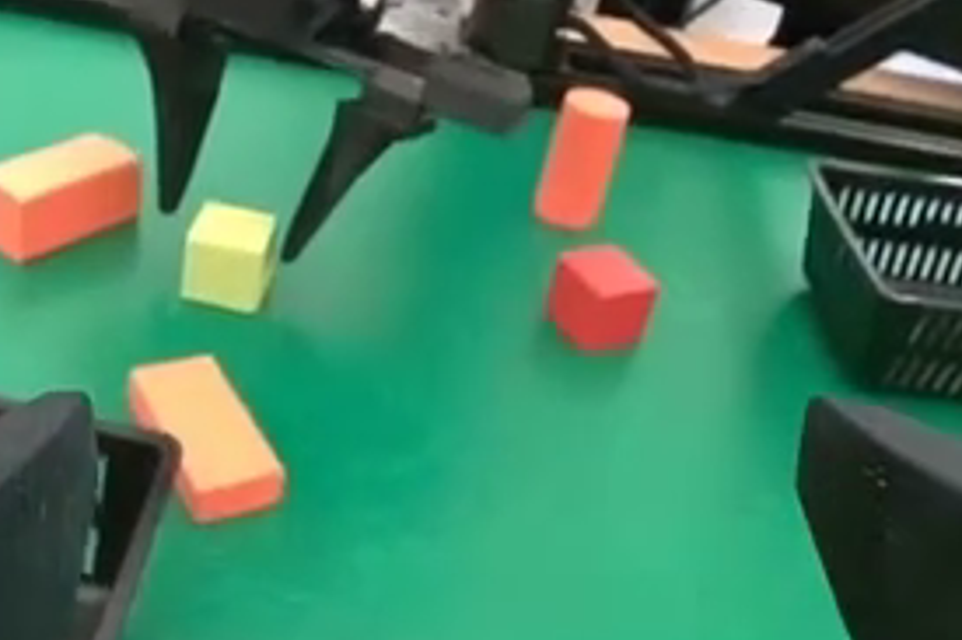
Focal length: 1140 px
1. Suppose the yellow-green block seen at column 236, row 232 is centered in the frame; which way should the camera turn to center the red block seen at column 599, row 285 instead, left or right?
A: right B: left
A
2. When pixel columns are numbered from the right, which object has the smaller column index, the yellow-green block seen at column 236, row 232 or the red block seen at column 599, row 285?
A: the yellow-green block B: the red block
B
